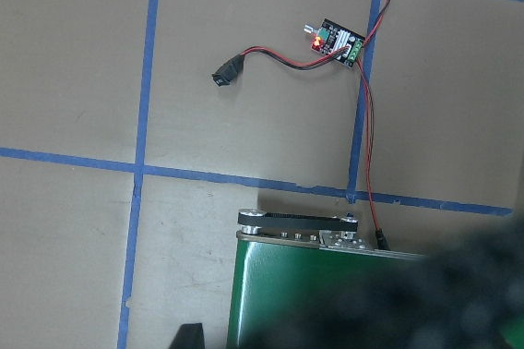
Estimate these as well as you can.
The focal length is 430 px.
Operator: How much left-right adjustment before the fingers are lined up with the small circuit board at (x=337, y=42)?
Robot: 27 mm right
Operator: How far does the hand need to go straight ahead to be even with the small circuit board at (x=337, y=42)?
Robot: 321 mm
